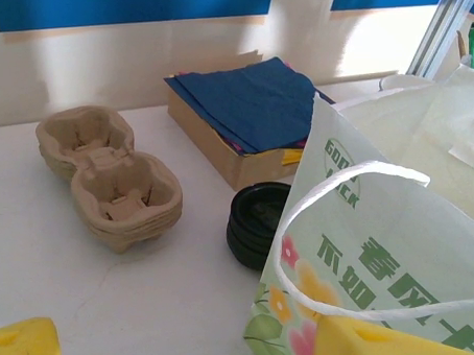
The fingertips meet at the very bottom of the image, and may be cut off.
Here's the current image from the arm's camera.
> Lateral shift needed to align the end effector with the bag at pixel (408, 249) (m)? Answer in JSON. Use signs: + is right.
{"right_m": 0.098}
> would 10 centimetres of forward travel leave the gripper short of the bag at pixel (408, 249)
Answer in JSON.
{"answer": false}
